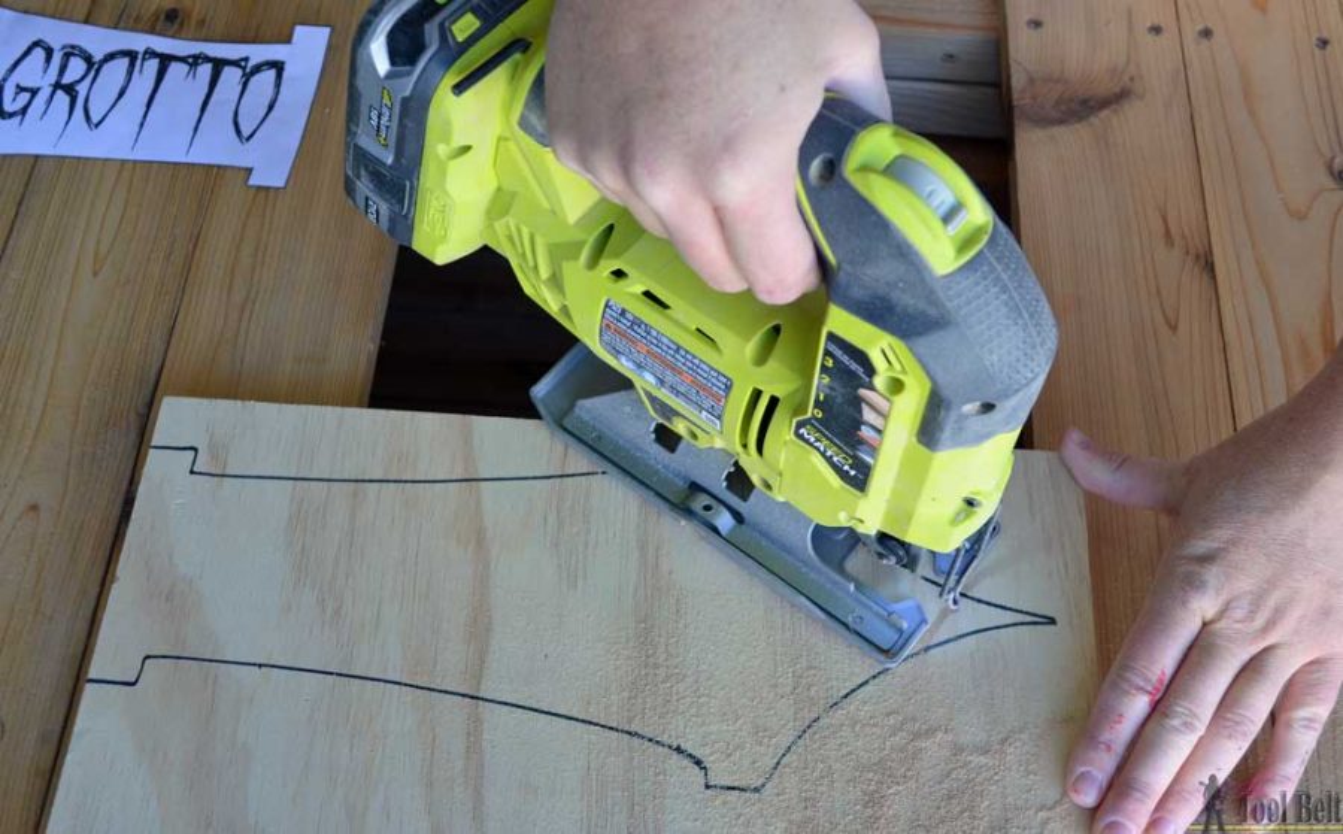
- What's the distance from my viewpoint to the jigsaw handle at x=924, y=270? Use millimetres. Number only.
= 581
